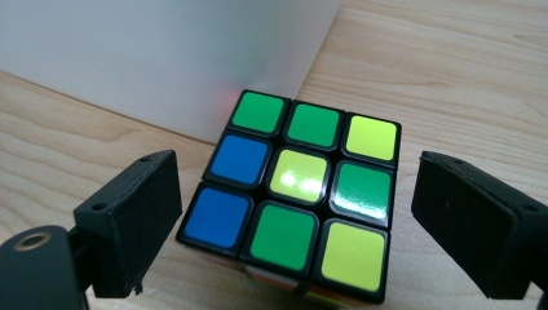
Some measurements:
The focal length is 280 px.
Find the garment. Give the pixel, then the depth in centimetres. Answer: I don't see the garment anywhere in the frame.
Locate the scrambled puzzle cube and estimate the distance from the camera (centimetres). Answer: 294,194, 8.1 cm
